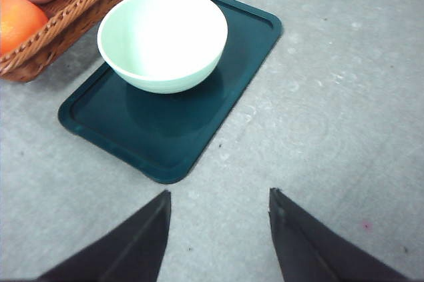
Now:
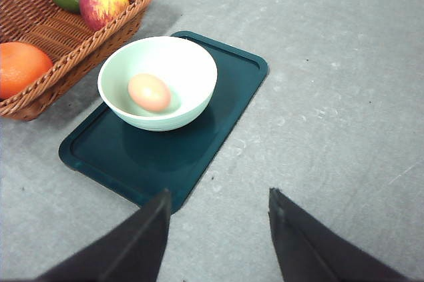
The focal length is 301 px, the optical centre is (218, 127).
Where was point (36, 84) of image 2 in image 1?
[30, 41]
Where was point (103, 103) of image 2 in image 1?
[104, 63]
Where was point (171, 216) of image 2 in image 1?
[177, 183]
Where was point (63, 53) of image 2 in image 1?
[58, 8]
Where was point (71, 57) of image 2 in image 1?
[67, 12]
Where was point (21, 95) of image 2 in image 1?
[14, 53]
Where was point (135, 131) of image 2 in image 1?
[139, 93]
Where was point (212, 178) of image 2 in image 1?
[220, 145]
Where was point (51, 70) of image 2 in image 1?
[46, 26]
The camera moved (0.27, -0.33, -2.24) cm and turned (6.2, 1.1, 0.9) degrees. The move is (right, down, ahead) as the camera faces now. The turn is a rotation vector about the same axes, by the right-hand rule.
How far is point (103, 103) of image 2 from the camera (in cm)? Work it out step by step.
Match in image 1: (104, 63)
Lens distortion: small
Without the rotation = (104, 63) rotated by (-6.2, -1.1, -0.9) degrees = (99, 98)
Parallax in y = 98 - 103 = -5 px, too small to triangulate
Estimated depth ≈ 39.8 cm
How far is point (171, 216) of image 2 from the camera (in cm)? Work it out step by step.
Match in image 1: (177, 183)
Lens distortion: small
Without the rotation = (177, 183) rotated by (-6.2, -1.1, -0.9) degrees = (171, 218)
Parallax in y = 218 - 216 = 2 px, too small to triangulate
Estimated depth ≈ 31.5 cm
